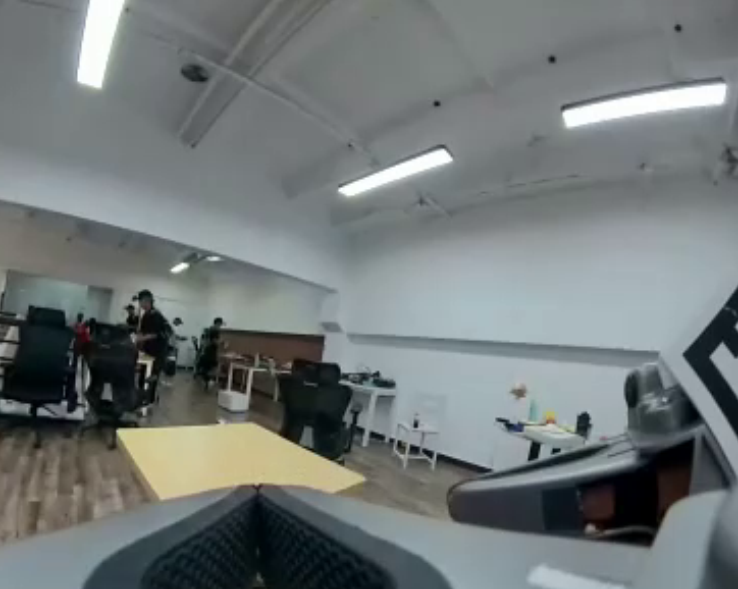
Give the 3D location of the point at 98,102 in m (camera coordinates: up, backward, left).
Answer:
(2.284, -2.250, 2.667)

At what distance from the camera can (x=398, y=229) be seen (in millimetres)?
4779

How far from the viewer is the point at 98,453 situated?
61.71 inches

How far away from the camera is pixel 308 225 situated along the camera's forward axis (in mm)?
4632

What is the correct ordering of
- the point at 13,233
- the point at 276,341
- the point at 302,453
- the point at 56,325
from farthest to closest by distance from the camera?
the point at 276,341 → the point at 13,233 → the point at 56,325 → the point at 302,453

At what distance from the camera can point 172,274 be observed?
4.585 metres

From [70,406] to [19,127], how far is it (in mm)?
3021

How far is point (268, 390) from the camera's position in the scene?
5.478 m

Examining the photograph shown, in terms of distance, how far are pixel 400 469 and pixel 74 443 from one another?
3217 millimetres

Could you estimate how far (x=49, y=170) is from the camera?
1.863 meters

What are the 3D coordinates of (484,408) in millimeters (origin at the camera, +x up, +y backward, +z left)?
(-1297, -3655, -1422)

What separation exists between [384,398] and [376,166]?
3047 mm

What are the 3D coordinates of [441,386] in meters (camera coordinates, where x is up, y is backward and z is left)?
(-1.147, -4.023, -0.966)

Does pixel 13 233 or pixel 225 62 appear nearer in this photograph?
pixel 225 62

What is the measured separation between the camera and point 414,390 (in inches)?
165.02

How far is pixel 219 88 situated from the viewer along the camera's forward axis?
8.307 feet

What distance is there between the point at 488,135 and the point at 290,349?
14.711 feet

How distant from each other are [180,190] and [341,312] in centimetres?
298.9

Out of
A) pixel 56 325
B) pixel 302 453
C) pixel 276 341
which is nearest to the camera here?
pixel 302 453

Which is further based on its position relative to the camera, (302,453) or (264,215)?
(264,215)

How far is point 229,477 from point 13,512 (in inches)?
56.91

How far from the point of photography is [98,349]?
1733 mm
